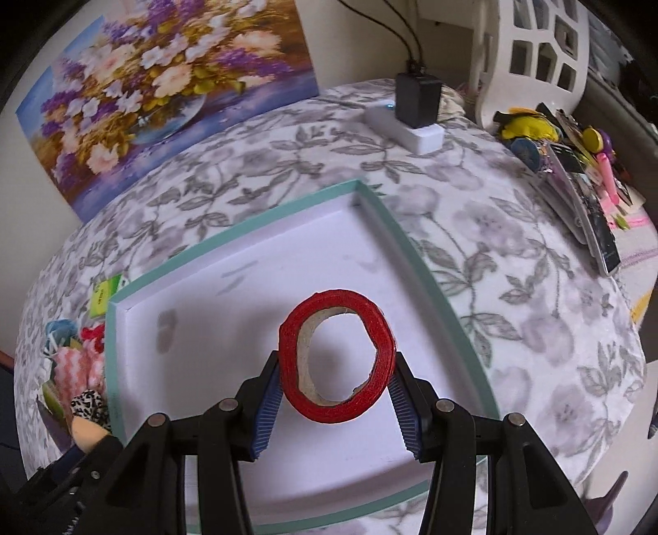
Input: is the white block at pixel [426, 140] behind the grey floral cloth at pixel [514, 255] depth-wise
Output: yes
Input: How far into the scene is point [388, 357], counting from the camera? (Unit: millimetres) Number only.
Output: 96
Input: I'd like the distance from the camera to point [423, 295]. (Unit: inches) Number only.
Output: 7
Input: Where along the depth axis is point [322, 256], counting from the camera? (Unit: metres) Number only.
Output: 0.21
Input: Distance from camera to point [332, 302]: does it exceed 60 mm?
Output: yes
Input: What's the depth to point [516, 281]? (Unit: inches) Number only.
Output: 7
